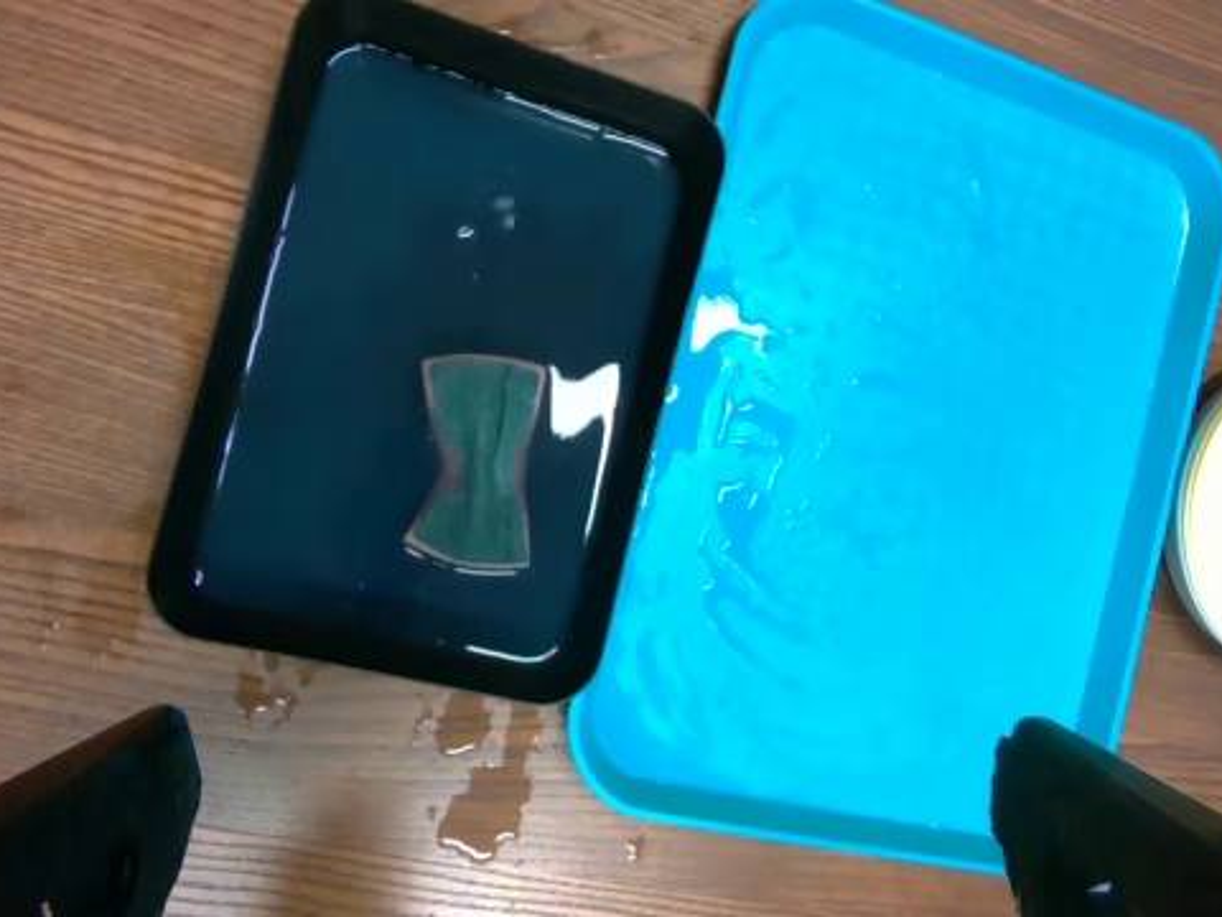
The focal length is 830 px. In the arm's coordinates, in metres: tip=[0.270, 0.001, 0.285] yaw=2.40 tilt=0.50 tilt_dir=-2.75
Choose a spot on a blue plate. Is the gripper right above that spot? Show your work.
Blue plate: pixel (943, 355)
Spot straight below the gripper: (454, 531)
Offset right in the picture ~ 0.252 m
Offset up in the picture ~ 0.088 m
Picture right, in the arm's axes = (cos(yaw), sin(yaw)) = (cos(2.40), sin(2.40)) = (-0.737, 0.675)
Picture up, in the arm's axes = (-sin(yaw), cos(yaw)) = (-0.675, -0.737)
Move = offset right * picture right + offset up * picture up = 0.252 * (-0.737, 0.675) + 0.088 * (-0.675, -0.737) = (-0.245, 0.105) m
Target = tip + move = (0.270, 0.001) + (-0.245, 0.105) = (0.025, 0.106) m
Length of the move = sqrt((-0.245)**2 + 0.105**2) = 0.267 m
Lined up (within 0.02 m)? 0.267 >= 0.02, so no
